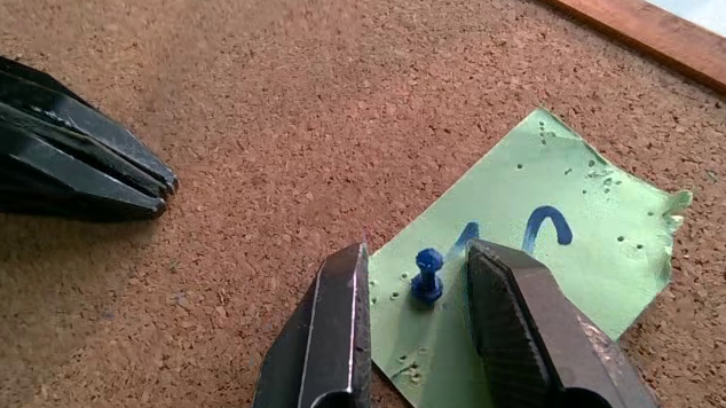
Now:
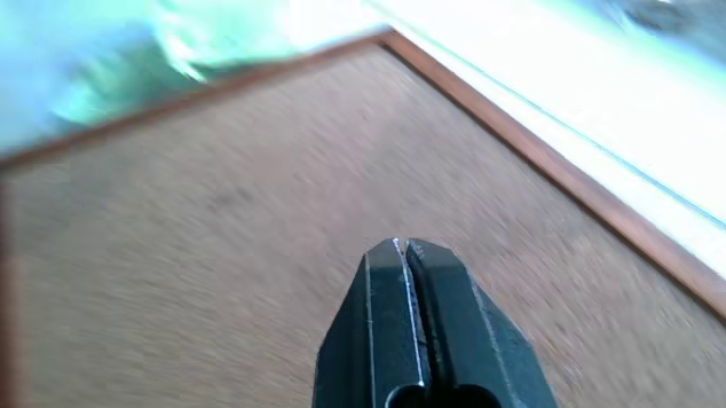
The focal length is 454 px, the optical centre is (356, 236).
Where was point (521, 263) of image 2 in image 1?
[433, 78]
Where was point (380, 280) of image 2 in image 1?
on the gripper
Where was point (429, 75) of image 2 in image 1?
out of view
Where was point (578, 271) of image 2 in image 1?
[518, 73]
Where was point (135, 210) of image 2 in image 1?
out of view
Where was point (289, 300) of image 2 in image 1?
hidden
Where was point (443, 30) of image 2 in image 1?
out of view
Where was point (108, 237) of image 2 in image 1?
out of view
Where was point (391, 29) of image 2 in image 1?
out of view
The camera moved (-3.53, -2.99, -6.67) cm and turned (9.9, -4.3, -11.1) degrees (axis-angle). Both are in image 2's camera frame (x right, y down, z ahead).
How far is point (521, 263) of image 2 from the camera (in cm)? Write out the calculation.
Same point in image 1: (433, 78)
Lens distortion: small
With the camera's turn undone = (433, 78) rotated by (-9.9, 4.3, 11.1) degrees = (486, 180)
Parallax in y = 180 - 263 = -83 px
Pixels from centre = 180 - 236 = -56 px
Depth = (focal length * move down - pixels from centre * move ahead) / parallax = (454 * (-2.99) - (-56) * (-6.67)) / (-83) = (-1357.46 - 373.52) / (-83) = -1730.98 / (-83) = 20.9 cm
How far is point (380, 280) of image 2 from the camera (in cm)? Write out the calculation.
Same point in image 1: it moves with the camera, so can't triangulate
Estimated depth ~ 7.6 cm
